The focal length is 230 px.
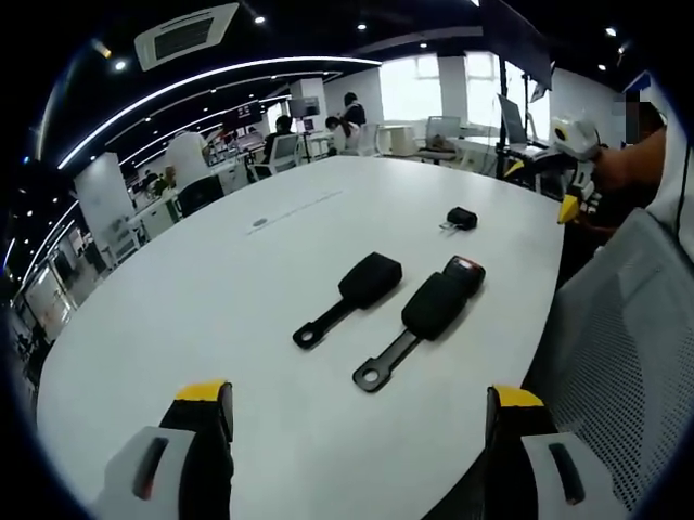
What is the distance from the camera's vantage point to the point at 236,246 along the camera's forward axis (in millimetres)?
437

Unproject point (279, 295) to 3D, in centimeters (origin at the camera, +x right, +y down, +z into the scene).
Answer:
(-10.7, 2.7, 30.4)

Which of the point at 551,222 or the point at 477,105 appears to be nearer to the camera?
the point at 551,222

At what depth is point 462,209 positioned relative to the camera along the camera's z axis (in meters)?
0.399

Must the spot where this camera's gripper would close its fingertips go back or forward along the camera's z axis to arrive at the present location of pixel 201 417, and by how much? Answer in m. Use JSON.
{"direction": "back", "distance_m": 0.057}

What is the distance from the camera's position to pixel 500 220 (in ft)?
1.358

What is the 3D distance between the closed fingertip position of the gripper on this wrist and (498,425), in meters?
0.074

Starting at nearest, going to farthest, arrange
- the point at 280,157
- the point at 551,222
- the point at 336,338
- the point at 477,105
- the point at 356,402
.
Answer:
1. the point at 356,402
2. the point at 336,338
3. the point at 551,222
4. the point at 280,157
5. the point at 477,105

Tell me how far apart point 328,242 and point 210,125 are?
22.098 feet

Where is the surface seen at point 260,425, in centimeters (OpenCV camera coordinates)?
(-8.9, 13.9, 16.6)

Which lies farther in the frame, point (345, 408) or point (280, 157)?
point (280, 157)

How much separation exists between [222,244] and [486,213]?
59.6cm

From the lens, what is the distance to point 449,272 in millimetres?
272

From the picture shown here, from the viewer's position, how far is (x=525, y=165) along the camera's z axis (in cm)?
28.4

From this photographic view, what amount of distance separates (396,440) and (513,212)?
530mm

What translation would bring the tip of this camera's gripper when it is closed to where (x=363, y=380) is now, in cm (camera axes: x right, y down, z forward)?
(0.3, 3.9, 8.0)

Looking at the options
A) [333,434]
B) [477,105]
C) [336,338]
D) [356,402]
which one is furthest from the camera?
[477,105]

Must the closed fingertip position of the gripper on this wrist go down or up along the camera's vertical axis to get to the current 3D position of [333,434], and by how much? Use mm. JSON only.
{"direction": "down", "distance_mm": 78}

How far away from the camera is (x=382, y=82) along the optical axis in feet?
12.312

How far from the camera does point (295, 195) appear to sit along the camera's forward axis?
63.5 centimetres

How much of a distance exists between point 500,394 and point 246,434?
0.207 metres

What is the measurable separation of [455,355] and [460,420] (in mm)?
69

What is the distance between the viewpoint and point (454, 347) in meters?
0.216

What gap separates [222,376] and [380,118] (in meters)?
5.460

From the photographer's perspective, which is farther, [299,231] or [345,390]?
[299,231]

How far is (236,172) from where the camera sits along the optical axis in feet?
6.832

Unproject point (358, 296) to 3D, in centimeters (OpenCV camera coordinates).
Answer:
(0.2, 2.4, 26.4)
